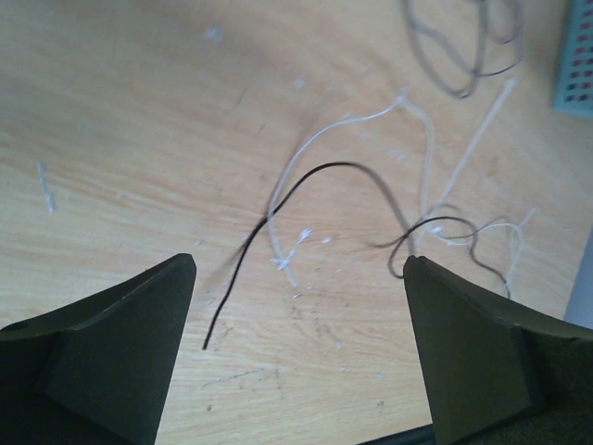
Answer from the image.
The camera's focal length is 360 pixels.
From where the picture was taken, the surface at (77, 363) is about 7.2cm away.
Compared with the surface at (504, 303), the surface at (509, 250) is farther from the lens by 42.1cm.
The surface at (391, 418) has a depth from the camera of 42.2cm.
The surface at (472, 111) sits 38.9cm from the camera.
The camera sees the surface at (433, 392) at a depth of 11.6cm.
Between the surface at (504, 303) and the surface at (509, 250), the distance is 48.9cm.
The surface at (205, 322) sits 25.2cm from the camera.
